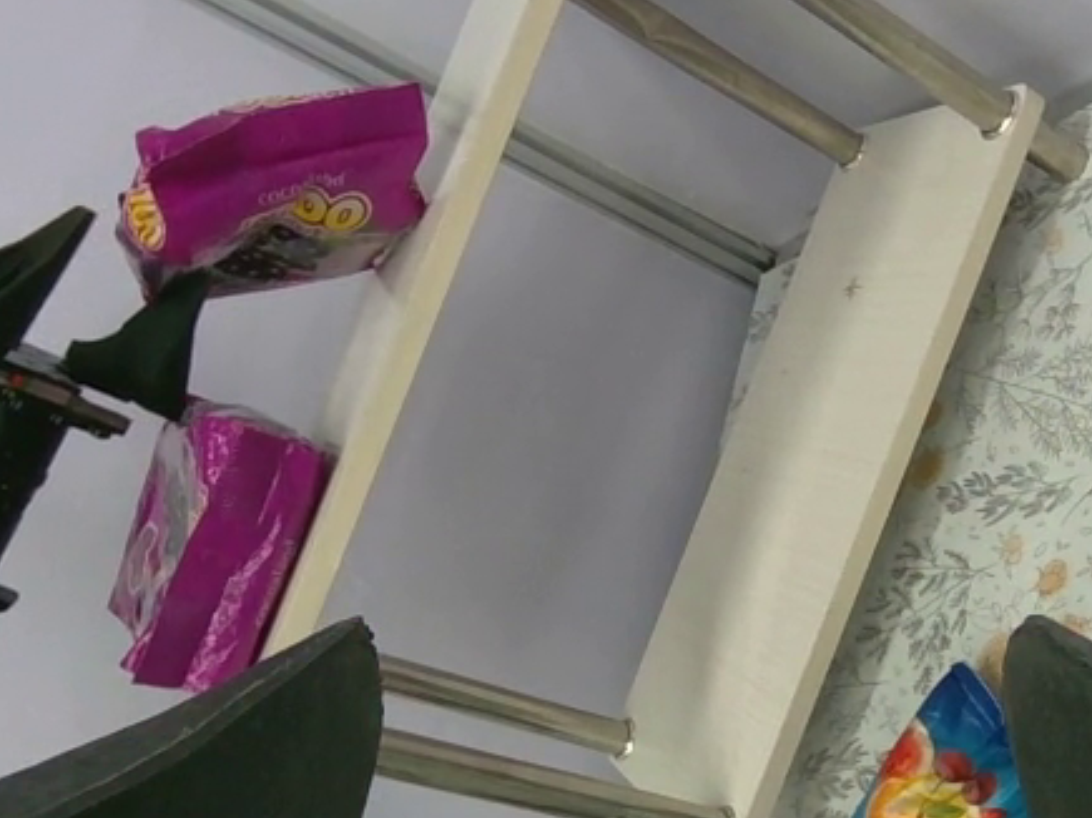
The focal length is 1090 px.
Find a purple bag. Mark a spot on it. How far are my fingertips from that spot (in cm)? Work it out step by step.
Where the fingertips would meet: pixel (689, 643), depth: about 14.9 cm
Purple bag: pixel (237, 472), depth: about 49.3 cm
Ahead = object depth - fingertip depth = 49.3 - 14.9 = 34.4 cm
Right of the fingertips: about -20.8 cm
Down from the fingertips: about -3.5 cm
Straight-line distance = sqrt(ahead^2 + right^2 + down^2) = sqrt(34.4^2 + (-20.8)^2 + (-3.5)^2) = 40.4 cm
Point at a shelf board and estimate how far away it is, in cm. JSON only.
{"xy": [510, 18], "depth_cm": 52.5}
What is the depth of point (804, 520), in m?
0.69
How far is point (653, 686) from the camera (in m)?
0.78
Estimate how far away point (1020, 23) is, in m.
0.68
